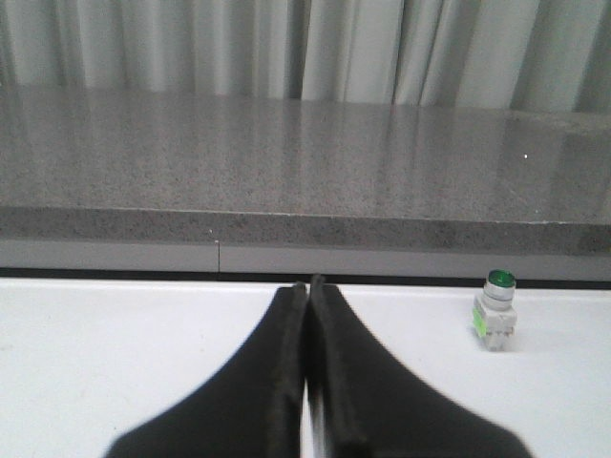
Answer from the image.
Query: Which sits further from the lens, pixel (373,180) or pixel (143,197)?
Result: pixel (373,180)
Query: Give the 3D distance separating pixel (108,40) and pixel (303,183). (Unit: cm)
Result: 71.9
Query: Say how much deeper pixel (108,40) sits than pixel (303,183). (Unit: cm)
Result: 45.1
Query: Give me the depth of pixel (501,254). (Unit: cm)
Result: 56.3
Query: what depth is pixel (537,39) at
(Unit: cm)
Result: 110.5
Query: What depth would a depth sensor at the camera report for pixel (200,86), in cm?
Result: 111.8
